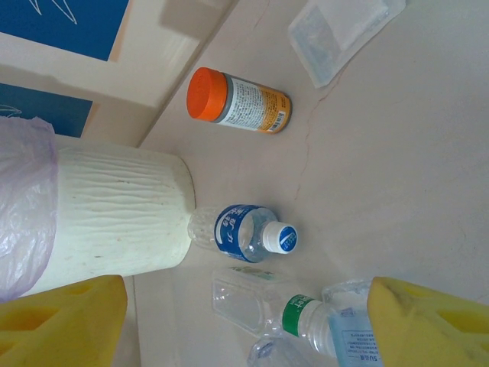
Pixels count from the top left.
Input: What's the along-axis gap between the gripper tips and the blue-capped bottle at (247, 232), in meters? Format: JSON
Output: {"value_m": 0.189}
